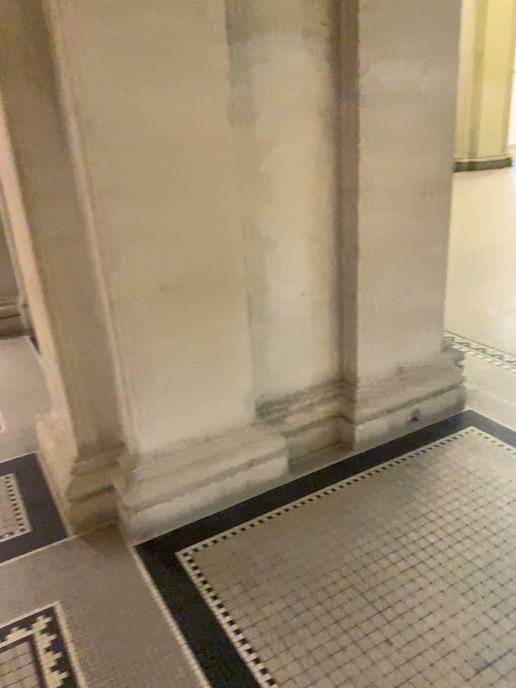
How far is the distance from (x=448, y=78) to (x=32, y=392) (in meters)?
2.84

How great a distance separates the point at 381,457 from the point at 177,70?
5.93 feet

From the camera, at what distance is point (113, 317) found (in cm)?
201

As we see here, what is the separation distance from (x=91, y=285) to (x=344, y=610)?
137 cm

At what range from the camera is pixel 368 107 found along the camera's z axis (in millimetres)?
2287

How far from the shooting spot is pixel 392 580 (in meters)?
1.92

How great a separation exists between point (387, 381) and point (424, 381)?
228mm

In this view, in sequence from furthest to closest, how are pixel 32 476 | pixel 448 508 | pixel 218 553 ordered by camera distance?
1. pixel 32 476
2. pixel 448 508
3. pixel 218 553

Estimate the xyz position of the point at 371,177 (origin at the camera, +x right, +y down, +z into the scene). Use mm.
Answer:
(479, -668, 2398)

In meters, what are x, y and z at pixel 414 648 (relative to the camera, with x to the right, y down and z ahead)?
(0.46, 0.92, 1.69)

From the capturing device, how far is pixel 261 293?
7.89ft

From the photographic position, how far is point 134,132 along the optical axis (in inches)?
72.2

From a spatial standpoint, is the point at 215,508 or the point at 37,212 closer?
the point at 37,212

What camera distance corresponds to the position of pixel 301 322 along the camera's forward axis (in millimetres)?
2557

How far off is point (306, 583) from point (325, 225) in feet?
4.65

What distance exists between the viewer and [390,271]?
2.61 meters

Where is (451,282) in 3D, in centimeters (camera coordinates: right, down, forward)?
(163, -45, 478)

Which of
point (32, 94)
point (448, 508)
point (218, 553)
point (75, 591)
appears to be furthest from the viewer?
point (448, 508)

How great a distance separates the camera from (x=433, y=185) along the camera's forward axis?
8.40ft

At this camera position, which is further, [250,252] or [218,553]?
[250,252]

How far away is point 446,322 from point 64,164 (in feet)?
10.1

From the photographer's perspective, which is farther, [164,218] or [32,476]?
[32,476]

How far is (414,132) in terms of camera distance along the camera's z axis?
2418mm
